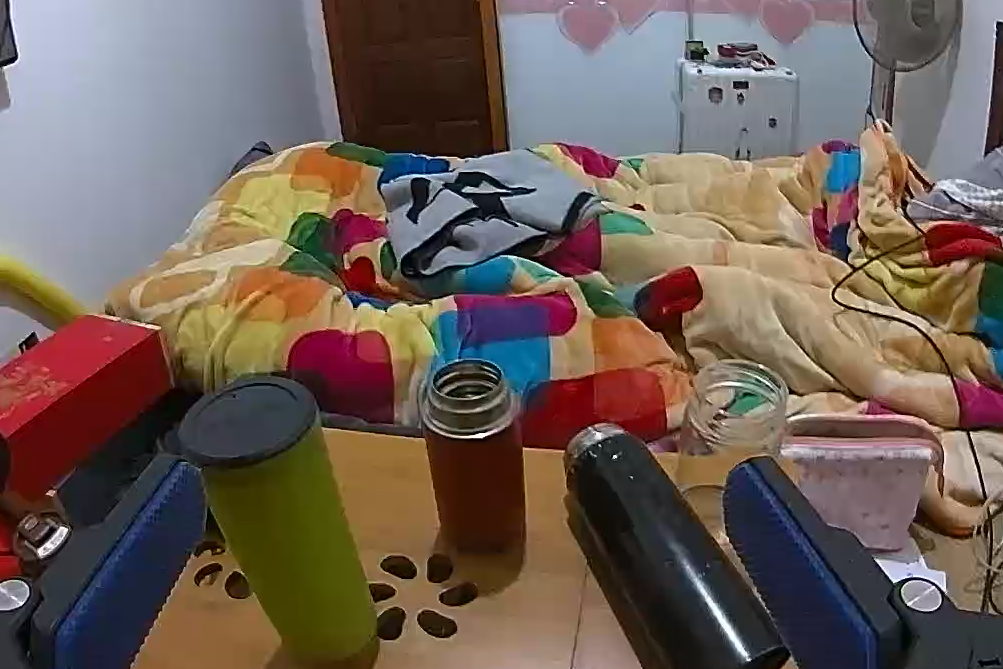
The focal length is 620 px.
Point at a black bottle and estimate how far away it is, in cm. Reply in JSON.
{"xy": [674, 568], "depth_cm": 30.5}
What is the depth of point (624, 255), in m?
0.89
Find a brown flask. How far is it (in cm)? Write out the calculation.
Pixel: (474, 458)
Opposite edges: (430, 471), (523, 461)
Size in pixels = √((523 − 430)² + (471 − 461)²) = 94 px
Physical size ≈ 5.8 cm
Depth = focal length × physical size ÷ size in pixels = 620 × 5.8 ÷ 94 = 38.3 cm
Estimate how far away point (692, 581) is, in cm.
29.4
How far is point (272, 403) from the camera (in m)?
0.27
